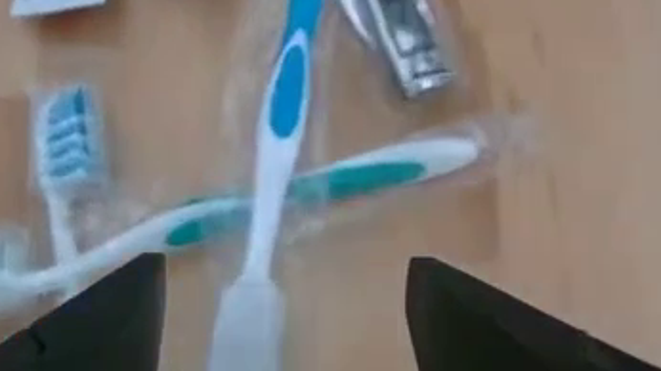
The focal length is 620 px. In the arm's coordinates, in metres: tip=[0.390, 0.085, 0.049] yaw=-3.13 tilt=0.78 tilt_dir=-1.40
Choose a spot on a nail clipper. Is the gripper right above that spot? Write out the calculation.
Nail clipper: pixel (396, 14)
Spot straight below the gripper: (314, 330)
Gap right in the picture ≈ 0.029 m
Gap up in the picture ≈ 0.091 m
Picture right, in the arm's axes = (cos(yaw), sin(yaw)) = (cos(-3.13), sin(-3.13)) = (-1.000, -0.012)
Picture up, in the arm's axes = (-sin(yaw), cos(yaw)) = (0.012, -1.000)
Move = gap right * picture right + gap up * picture up = 0.029 * (-1.000, -0.012) + 0.091 * (0.012, -1.000) = (-0.028, -0.091) m
Target = tip + move = (0.390, 0.085) + (-0.028, -0.091) = (0.362, -0.006) m
Distance to move = sqrt((-0.028)^2 + (-0.091)^2) = 0.095 m
Lined up (within 0.02 m)? 0.095 >= 0.02, so no
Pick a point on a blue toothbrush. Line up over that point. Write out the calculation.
Blue toothbrush: pixel (281, 94)
Spot straight below the gripper: (314, 330)
Gap right in the picture ≈ -0.006 m
Gap up in the picture ≈ 0.062 m
Picture right, in the arm's axes = (cos(yaw), sin(yaw)) = (cos(-3.13), sin(-3.13)) = (-1.000, -0.012)
Picture up, in the arm's axes = (-sin(yaw), cos(yaw)) = (0.012, -1.000)
Move = gap right * picture right + gap up * picture up = -0.006 * (-1.000, -0.012) + 0.062 * (0.012, -1.000) = (0.007, -0.062) m
Target = tip + move = (0.390, 0.085) + (0.007, -0.062) = (0.397, 0.023) m
Distance to move = sqrt(0.007^2 + (-0.062)^2) = 0.062 m
Lined up before moving (within 0.02 m)? 0.062 >= 0.02, so no
